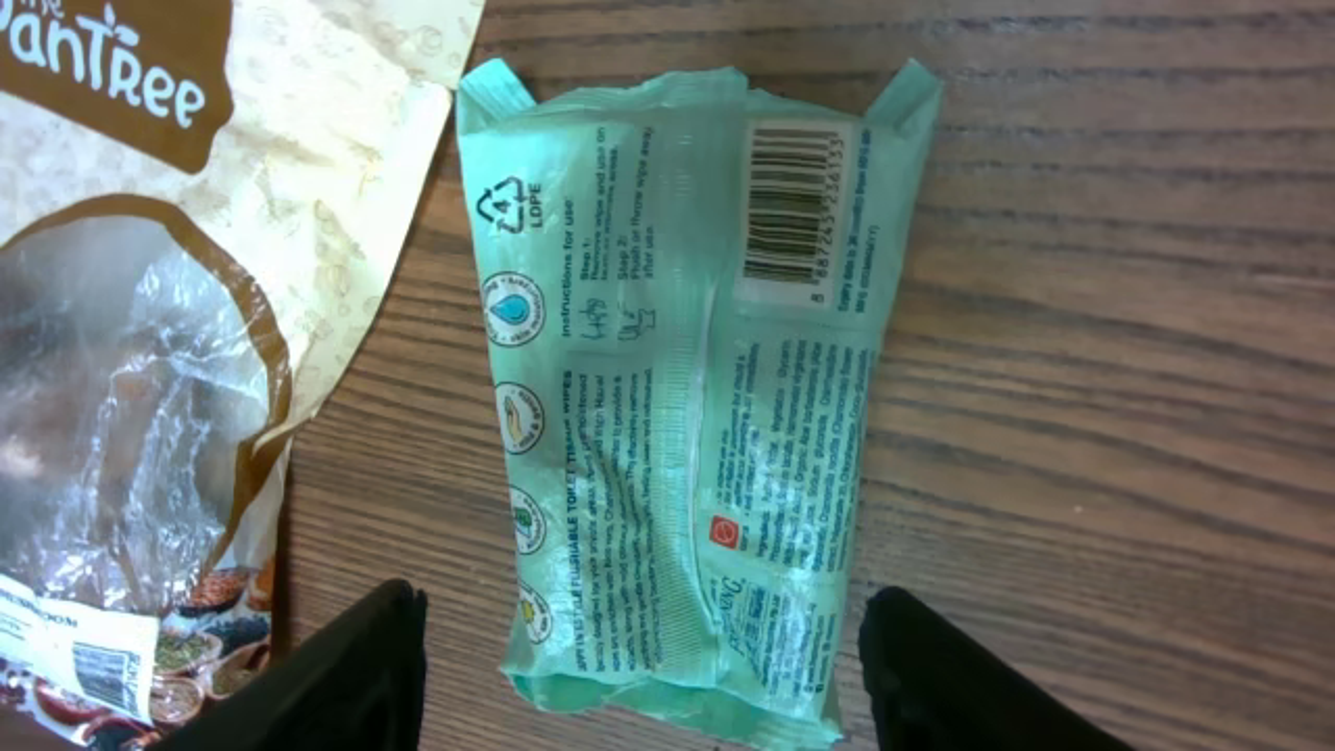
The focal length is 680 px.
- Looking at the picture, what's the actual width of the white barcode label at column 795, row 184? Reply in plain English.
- The white barcode label at column 795, row 184 has a width of 0.015 m.
